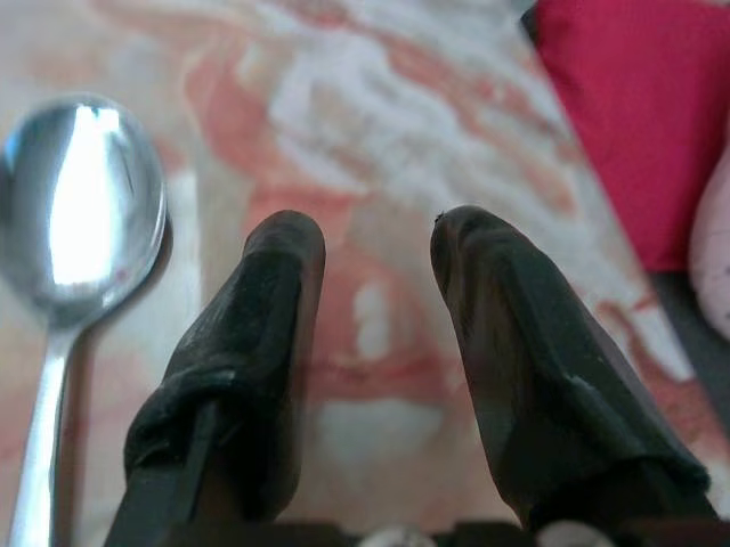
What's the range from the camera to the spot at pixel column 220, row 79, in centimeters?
~18.5 cm
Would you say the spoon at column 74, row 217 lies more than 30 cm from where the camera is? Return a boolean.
False
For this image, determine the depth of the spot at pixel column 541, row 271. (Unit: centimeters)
~6.8 cm
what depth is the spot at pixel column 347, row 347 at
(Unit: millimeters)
~140 mm
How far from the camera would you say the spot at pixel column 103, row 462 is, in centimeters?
~10.2 cm
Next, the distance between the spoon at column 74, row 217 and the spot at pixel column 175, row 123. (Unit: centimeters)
~5.8 cm
